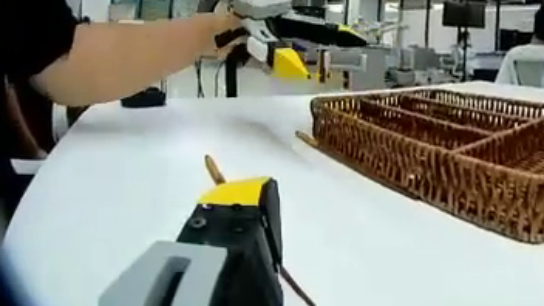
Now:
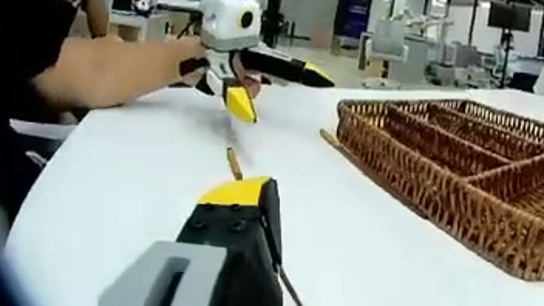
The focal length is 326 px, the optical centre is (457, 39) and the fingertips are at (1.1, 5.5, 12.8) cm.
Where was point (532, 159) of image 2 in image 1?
[513, 129]
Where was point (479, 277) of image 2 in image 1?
[479, 245]
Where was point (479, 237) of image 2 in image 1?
[477, 208]
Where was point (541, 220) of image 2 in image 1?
[539, 176]
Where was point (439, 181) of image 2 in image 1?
[427, 157]
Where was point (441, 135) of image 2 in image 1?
[418, 119]
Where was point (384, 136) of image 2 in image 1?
[363, 125]
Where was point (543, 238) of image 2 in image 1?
[543, 194]
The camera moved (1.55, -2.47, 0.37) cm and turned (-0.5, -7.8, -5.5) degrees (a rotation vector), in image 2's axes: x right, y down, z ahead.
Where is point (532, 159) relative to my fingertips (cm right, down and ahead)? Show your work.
Same point in image 1: (513, 129)
Lens distortion: too large to triangulate
Depth ~ 30.9 cm
Right of the camera ~ 7.6 cm
Down from the camera ~ 12.2 cm
Offset = (right, down, depth) - fingertips = (7.6, 12.2, 30.9) - (1.1, 5.5, 12.8) = (6.5, 6.7, 18.1) cm
If I closed now, would that point be between the fingertips? no
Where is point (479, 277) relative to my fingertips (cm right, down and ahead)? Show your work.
Same point in image 1: (479, 245)
Lens distortion: too large to triangulate
Depth ~ 18.5 cm
Right of the camera ~ 1.6 cm
Down from the camera ~ 16.8 cm
Offset = (right, down, depth) - fingertips = (1.6, 16.8, 18.5) - (1.1, 5.5, 12.8) = (0.5, 11.3, 5.7) cm
If I closed now, would that point be between the fingertips? no
